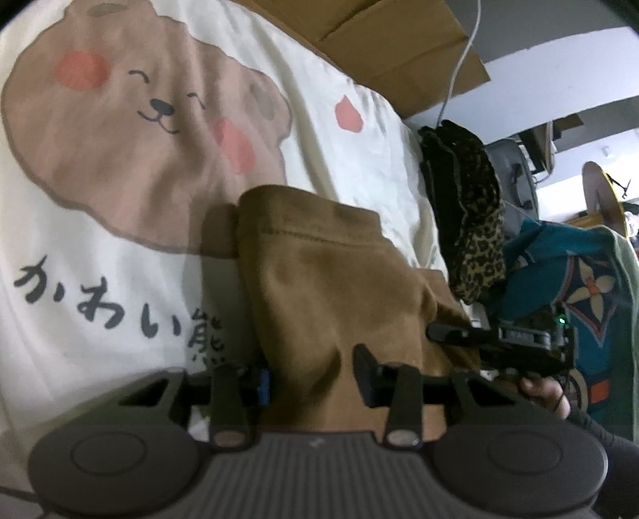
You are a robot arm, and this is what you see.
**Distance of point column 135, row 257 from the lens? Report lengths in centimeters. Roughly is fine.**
11 cm.

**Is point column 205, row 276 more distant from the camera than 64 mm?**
Yes.

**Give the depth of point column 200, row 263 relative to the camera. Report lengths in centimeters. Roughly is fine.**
13 cm.

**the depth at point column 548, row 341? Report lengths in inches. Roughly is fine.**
9 in.

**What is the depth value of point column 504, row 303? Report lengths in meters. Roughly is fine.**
0.56 m.

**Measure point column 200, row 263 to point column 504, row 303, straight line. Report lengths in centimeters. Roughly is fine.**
64 cm.

